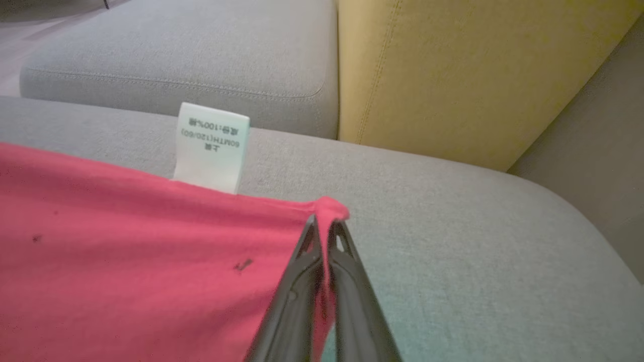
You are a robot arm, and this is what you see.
how far away is the spot at (504,288) from the camera in this shot
Answer: It's roughly 17 cm from the lens.
For this image, determine the depth of the spot at (569,179).
Answer: The spot at (569,179) sits about 35 cm away.
Report the depth value at the spot at (465,207).
Answer: Estimated at 23 cm.
How far from the camera would you say the spot at (511,74) is?
Answer: It's roughly 30 cm from the lens.
distance camera the spot at (558,56)
Answer: It's roughly 28 cm from the lens.
Camera distance of the spot at (573,128)?
Answer: It's 34 cm away.
How far does the camera sit from the spot at (44,140)?
Answer: Roughly 21 cm.
